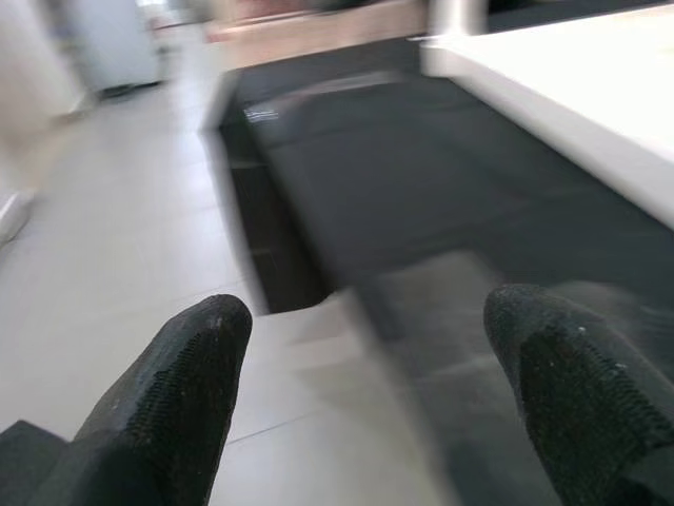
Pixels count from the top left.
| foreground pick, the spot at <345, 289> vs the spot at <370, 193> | spot at <345, 289> |
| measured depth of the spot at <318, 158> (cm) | 38.6 |
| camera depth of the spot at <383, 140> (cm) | 40.3 |
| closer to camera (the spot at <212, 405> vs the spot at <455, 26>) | spot at <212, 405> |
